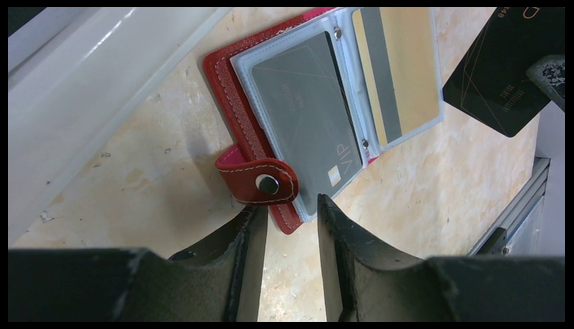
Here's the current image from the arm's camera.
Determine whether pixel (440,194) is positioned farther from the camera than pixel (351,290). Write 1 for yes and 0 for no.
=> 1
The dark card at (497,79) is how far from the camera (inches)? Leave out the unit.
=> 6.7
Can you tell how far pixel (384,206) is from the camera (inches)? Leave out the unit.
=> 8.9
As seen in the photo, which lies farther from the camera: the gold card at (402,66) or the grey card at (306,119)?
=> gold card
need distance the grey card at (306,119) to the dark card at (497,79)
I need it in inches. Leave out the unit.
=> 4.9
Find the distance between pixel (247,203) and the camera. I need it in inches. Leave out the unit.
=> 4.9
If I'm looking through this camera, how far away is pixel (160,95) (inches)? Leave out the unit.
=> 4.5
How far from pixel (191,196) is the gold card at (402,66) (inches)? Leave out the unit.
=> 6.0
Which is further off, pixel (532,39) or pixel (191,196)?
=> pixel (532,39)
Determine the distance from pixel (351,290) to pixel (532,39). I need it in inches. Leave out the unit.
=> 7.0
